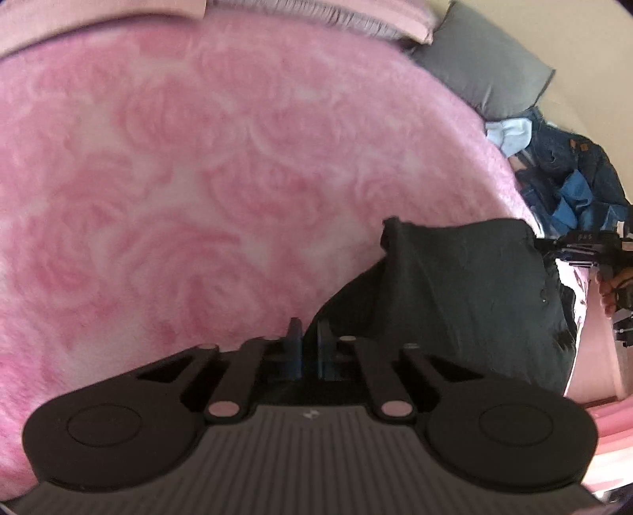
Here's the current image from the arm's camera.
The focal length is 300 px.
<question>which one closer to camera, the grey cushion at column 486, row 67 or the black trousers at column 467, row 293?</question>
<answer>The black trousers.</answer>
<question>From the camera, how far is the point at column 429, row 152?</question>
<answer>~416mm.</answer>
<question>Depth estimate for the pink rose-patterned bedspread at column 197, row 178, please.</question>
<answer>~218mm.</answer>
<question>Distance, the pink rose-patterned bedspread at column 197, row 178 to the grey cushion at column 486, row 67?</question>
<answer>~906mm.</answer>
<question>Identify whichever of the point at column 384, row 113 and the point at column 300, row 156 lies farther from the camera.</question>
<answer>The point at column 384, row 113.</answer>
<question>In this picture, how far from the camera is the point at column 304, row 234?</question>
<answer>~237mm.</answer>
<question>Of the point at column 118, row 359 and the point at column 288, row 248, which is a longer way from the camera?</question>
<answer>The point at column 288, row 248.</answer>
